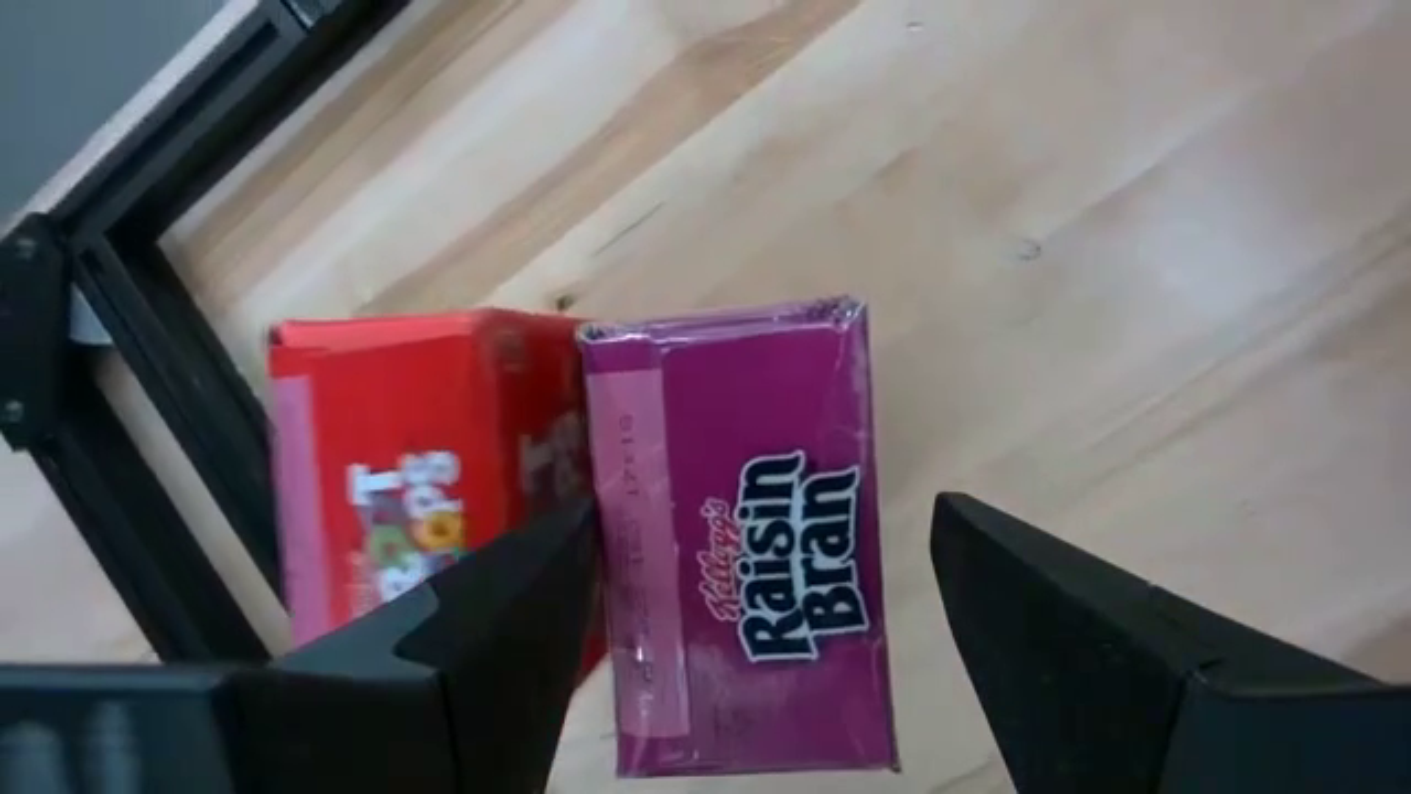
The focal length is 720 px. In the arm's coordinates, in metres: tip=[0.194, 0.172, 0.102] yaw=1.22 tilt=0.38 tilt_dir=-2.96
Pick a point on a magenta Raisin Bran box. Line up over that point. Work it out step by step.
Magenta Raisin Bran box: pixel (750, 541)
Spot straight below the gripper: (776, 527)
Gap right in the picture ≈ -0.003 m
Gap up in the picture ≈ -0.001 m
Picture right, in the arm's axes = (cos(yaw), sin(yaw)) = (cos(1.22), sin(1.22)) = (0.344, 0.939)
Picture up, in the arm's axes = (-sin(yaw), cos(yaw)) = (-0.939, 0.344)
Move = gap right × picture right + gap up × picture up = -0.003 × (0.344, 0.939) + (-0.001) × (-0.939, 0.344) = (0.000, -0.003) m
Target = tip + move = (0.194, 0.172) + (0.000, -0.003) = (0.194, 0.169) m
Length of the move = √(0.000² + (-0.003)²) = 0.003 m
Lined up already (within 0.02 m)? 0.003 < 0.02, so yes
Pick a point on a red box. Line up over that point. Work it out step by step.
Red box: pixel (408, 497)
Spot straight below the gripper: (776, 527)
Gap right in the picture ≈ -0.057 m
Gap up in the picture ≈ 0.005 m
Picture right, in the arm's axes = (cos(yaw), sin(yaw)) = (cos(1.22), sin(1.22)) = (0.344, 0.939)
Picture up, in the arm's axes = (-sin(yaw), cos(yaw)) = (-0.939, 0.344)
Move = gap right × picture right + gap up × picture up = -0.057 × (0.344, 0.939) + 0.005 × (-0.939, 0.344) = (-0.024, -0.052) m
Target = tip + move = (0.194, 0.172) + (-0.024, -0.052) = (0.170, 0.120) m
Length of the move = √((-0.024)² + (-0.052)²) = 0.057 m
Lined up already (within 0.02 m)? 0.057 ≥ 0.02, so no
